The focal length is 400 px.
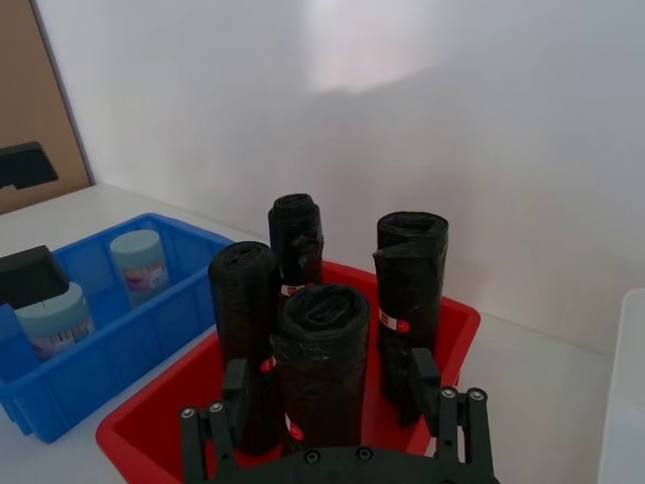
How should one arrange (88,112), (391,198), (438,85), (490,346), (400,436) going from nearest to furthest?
(400,436)
(438,85)
(490,346)
(391,198)
(88,112)

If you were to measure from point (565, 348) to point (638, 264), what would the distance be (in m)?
0.106

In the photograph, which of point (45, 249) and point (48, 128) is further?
point (48, 128)

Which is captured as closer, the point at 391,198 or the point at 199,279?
the point at 199,279

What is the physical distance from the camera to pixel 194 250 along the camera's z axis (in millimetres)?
478

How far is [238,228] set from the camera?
2.037 ft

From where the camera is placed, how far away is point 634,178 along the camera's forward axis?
1.020ft

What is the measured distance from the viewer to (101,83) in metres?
0.654

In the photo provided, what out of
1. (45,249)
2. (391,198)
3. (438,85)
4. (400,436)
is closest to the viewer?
(45,249)

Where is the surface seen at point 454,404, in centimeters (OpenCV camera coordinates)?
(4.7, 5.7, 13.8)

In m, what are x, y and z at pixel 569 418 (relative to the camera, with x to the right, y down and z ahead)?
(0.204, 0.145, 0.322)

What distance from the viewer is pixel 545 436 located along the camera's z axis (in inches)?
12.22

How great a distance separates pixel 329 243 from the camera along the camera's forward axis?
52.8 centimetres

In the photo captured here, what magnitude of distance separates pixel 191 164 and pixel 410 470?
0.586 m

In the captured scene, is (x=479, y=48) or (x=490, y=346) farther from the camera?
(x=490, y=346)

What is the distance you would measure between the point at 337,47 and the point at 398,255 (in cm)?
25.9

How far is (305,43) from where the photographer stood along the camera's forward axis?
0.425 m

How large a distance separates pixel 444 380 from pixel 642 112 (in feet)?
0.805

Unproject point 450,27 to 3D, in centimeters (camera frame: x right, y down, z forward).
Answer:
(11.3, -18.6, 34.1)

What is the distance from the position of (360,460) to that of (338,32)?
1.307 ft

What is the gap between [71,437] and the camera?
31.2 centimetres

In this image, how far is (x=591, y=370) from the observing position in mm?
365
